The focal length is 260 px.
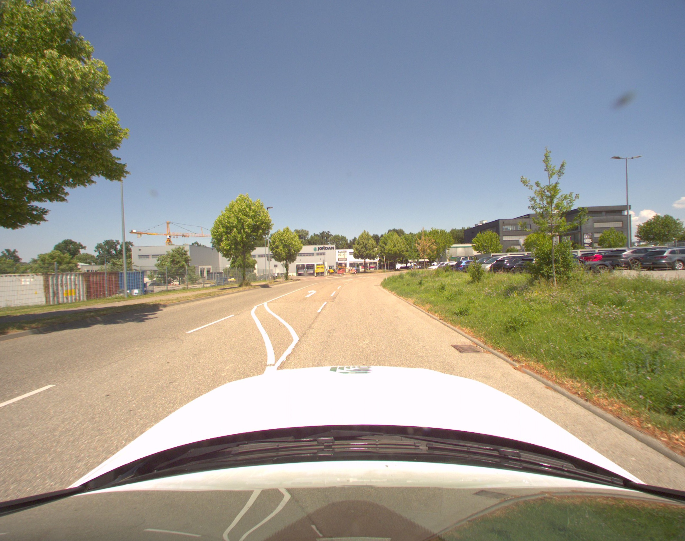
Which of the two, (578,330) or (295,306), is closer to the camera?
(578,330)

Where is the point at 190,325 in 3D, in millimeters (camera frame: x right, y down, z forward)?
(-4527, 1596, 7406)

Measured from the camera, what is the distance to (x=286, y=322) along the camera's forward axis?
763cm

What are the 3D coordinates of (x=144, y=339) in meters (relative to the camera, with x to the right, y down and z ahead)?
(-4.65, 1.59, 5.88)

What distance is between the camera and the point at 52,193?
766 cm

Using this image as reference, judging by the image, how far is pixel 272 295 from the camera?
16156 millimetres

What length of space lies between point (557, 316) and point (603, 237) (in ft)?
266

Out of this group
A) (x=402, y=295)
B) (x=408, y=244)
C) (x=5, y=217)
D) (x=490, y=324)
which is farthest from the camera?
(x=408, y=244)

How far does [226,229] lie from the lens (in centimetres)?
1977

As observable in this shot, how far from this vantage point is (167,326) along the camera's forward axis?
283 inches

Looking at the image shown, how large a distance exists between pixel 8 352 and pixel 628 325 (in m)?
12.0

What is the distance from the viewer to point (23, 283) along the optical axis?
1586 cm

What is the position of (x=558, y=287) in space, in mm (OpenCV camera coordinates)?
(7134, 612, 8641)

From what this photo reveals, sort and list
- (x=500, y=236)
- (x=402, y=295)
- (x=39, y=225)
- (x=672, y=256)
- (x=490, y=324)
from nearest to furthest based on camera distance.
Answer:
1. (x=490, y=324)
2. (x=39, y=225)
3. (x=402, y=295)
4. (x=672, y=256)
5. (x=500, y=236)

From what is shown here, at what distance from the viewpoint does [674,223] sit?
58785mm

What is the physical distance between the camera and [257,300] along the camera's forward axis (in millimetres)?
13162

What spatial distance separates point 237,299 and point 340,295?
567 centimetres

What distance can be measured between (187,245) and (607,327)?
92.6 metres

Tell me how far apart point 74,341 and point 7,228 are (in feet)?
16.9

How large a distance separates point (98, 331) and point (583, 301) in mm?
12799

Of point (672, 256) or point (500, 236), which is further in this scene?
point (500, 236)

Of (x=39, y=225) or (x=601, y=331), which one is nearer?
(x=601, y=331)

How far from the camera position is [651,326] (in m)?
4.71
